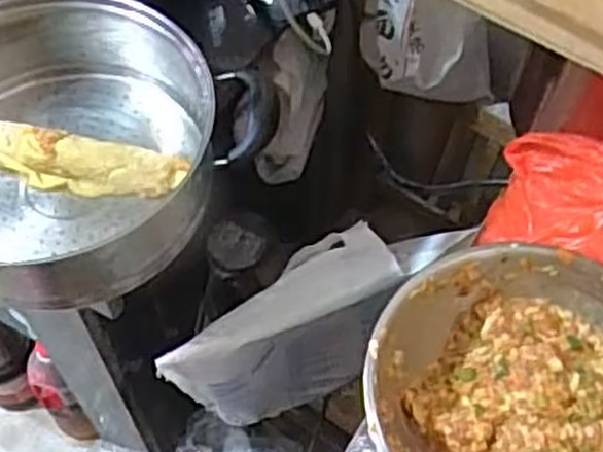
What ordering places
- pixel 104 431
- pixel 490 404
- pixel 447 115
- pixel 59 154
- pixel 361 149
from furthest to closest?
pixel 104 431
pixel 361 149
pixel 447 115
pixel 59 154
pixel 490 404

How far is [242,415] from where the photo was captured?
3.195 feet

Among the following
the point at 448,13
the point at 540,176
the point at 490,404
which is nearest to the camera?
the point at 490,404

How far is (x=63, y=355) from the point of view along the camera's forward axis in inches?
48.97

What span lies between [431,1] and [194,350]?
1.224 feet

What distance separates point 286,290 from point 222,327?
65mm

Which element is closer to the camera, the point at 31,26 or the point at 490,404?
the point at 490,404

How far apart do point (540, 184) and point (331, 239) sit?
23.8cm

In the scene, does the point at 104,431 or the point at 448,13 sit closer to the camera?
the point at 448,13

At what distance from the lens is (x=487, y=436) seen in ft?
1.60

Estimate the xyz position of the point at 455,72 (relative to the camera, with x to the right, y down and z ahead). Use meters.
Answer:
(0.152, -0.151, 0.817)

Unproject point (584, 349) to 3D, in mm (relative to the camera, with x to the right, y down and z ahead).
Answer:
(175, 76, 509)

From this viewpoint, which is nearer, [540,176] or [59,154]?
[540,176]

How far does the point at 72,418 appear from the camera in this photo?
1210mm

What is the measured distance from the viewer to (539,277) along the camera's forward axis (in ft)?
1.71

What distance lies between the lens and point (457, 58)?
794mm

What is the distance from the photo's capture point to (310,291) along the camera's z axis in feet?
2.33

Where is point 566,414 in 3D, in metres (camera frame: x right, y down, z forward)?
(0.157, 0.112, 0.488)

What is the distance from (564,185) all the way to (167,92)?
34.6 cm

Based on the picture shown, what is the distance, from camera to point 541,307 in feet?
1.73

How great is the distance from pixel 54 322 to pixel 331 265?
0.63 m

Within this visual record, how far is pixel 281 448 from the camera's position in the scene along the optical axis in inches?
44.11

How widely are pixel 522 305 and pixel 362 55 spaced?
0.42 metres
